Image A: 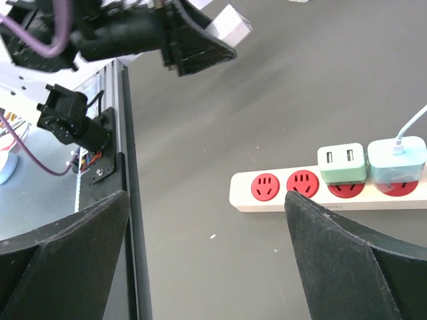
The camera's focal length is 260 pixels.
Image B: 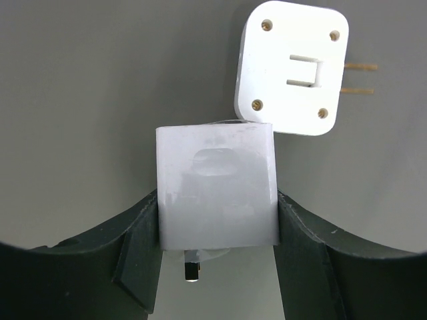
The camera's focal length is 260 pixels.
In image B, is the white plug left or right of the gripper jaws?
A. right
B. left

A.

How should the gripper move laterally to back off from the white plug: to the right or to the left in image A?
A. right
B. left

B.

